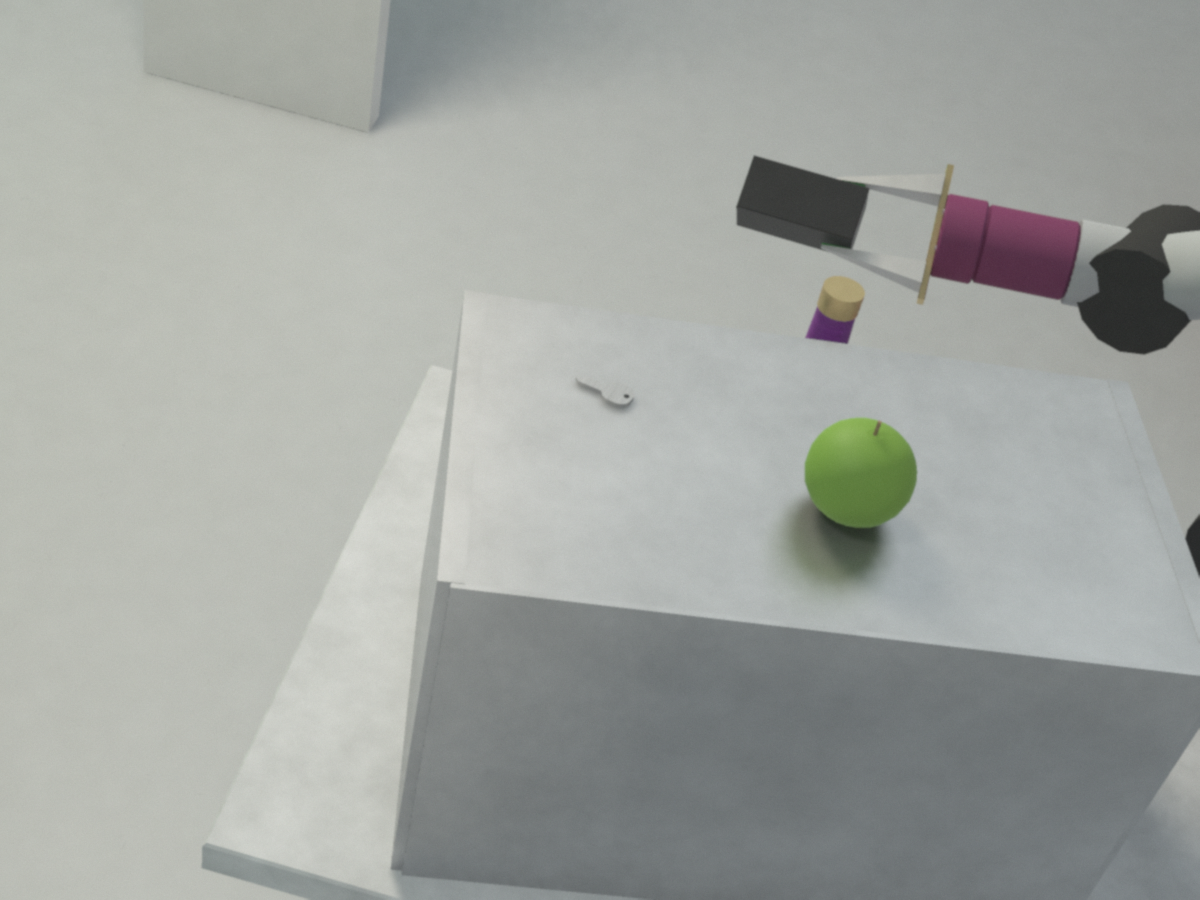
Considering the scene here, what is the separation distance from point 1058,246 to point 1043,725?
0.536 metres

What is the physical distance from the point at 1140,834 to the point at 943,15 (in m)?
3.142

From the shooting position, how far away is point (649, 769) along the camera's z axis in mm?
1046

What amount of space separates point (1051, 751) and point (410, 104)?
2.564m

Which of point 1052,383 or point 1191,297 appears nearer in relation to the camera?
point 1052,383

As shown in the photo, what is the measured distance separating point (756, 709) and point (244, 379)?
1810 millimetres

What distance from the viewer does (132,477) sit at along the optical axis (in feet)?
8.114

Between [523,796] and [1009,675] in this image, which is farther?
[523,796]

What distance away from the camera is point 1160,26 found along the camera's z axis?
13.917 ft

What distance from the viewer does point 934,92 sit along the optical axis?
3.777 metres

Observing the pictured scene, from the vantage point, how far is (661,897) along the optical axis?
1141 millimetres

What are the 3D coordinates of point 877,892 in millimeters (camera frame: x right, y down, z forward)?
(187, 298, 1138)

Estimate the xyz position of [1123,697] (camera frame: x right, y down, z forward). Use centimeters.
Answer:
(31.0, 14.7, 100.1)

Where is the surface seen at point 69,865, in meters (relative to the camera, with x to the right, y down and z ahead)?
(-0.626, 0.490, 1.992)

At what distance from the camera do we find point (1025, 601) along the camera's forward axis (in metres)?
1.008

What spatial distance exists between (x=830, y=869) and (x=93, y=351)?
1861 mm

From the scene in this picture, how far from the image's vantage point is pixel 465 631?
0.960 meters

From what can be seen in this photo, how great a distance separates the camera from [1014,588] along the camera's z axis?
1015 millimetres

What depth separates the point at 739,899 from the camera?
114.3cm

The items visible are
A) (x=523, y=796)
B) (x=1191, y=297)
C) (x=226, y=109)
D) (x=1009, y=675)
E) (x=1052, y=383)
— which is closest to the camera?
(x=1009, y=675)

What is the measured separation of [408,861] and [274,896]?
970mm

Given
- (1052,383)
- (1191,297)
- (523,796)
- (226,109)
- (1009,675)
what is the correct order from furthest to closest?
(226,109), (1191,297), (1052,383), (523,796), (1009,675)
